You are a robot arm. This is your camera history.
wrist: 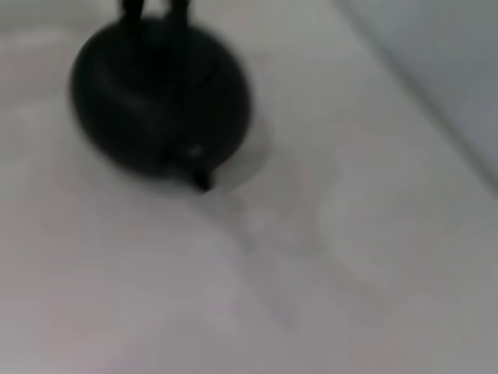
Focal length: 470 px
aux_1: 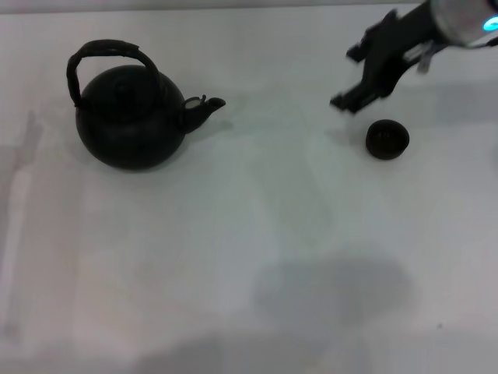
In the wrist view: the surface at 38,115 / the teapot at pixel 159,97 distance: 12.5 centimeters
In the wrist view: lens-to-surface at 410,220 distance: 34.8 centimeters
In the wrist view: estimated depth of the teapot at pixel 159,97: 28.1 centimeters
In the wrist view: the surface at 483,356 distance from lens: 30.4 centimeters
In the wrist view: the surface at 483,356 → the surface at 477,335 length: 1.3 centimeters
